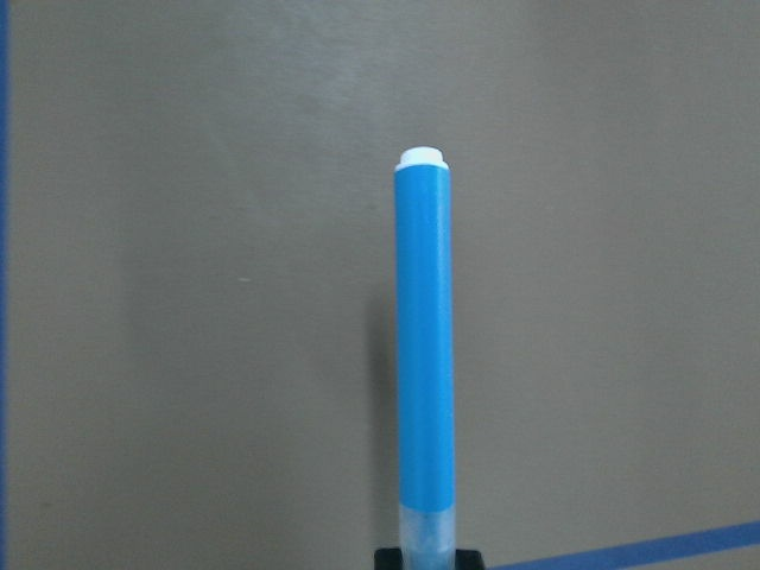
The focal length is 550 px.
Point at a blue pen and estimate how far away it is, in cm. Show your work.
Pixel: (423, 195)
Edges: (398, 359), (452, 358)
Apparent span = √((452 − 398)² + (359 − 358)²) = 54 px
Actual span ≈ 1.5 cm
Distance from the camera = focal length × actual span ÷ apparent span = 550 × 1.5 ÷ 54 = 15.3 cm
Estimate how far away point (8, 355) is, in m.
0.222
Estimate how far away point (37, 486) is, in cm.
21.9
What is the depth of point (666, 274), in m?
0.248
